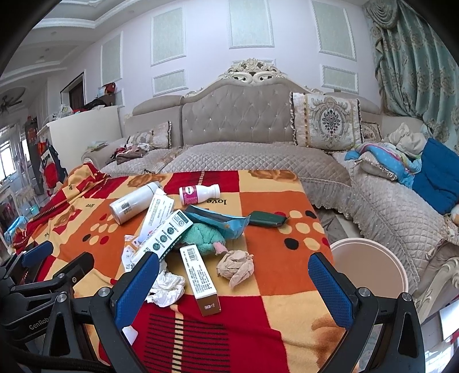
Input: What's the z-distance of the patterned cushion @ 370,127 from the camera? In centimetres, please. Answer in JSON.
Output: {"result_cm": 119.3}
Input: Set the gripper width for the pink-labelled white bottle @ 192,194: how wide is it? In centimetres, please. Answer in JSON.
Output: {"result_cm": 4.6}
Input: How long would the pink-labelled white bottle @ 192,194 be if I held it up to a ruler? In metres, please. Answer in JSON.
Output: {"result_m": 0.108}
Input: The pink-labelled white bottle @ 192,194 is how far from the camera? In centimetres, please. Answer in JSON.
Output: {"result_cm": 45.4}
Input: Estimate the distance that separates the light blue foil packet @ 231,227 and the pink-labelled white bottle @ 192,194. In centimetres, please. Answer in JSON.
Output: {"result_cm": 20.3}
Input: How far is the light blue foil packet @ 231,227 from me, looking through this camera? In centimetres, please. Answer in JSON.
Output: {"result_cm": 29.0}
